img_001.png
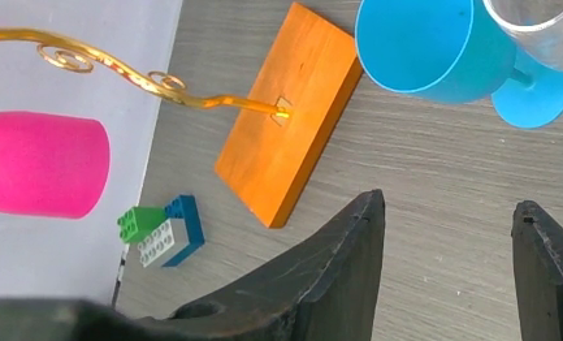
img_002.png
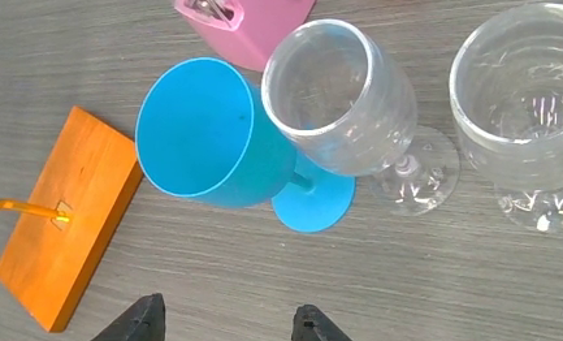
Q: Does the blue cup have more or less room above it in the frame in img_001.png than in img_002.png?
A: less
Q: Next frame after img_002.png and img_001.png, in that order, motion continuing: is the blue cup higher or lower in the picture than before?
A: higher
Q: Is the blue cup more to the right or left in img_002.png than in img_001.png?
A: left
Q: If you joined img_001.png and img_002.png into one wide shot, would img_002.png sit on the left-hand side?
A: no
